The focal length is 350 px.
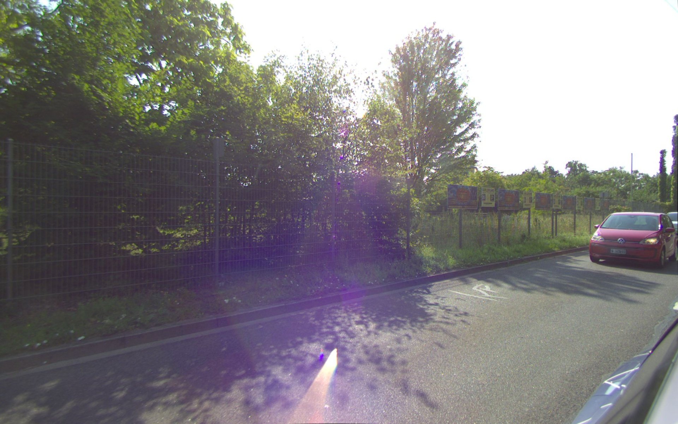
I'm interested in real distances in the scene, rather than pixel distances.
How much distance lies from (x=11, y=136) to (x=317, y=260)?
19.2ft

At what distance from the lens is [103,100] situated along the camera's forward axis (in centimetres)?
496

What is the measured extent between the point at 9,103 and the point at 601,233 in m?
13.8

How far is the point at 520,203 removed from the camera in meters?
13.0

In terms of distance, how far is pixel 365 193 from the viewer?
9.62 metres

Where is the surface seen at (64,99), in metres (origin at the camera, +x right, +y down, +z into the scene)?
(-3.84, -1.48, 4.98)

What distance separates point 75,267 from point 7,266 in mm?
922

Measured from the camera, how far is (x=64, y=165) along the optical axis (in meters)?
4.37

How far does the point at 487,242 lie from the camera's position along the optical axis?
11.7 meters

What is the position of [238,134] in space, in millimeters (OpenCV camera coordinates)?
(-1988, -1459, 7265)

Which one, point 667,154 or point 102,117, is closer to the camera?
point 102,117

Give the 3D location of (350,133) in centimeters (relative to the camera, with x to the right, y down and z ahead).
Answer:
(42, -184, 897)

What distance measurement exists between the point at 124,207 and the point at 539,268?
9125 mm

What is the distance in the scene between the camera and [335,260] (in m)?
7.73

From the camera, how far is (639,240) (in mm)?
9364

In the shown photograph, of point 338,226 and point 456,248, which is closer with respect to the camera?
point 338,226

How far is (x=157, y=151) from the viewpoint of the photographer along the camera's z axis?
5710 mm

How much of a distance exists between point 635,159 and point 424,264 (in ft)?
148

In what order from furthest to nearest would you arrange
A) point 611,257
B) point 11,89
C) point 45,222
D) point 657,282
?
point 611,257
point 657,282
point 45,222
point 11,89

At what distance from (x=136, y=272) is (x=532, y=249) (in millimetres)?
11017

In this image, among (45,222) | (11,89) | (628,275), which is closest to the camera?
(11,89)

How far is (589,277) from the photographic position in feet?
25.2

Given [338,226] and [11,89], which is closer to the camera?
[11,89]
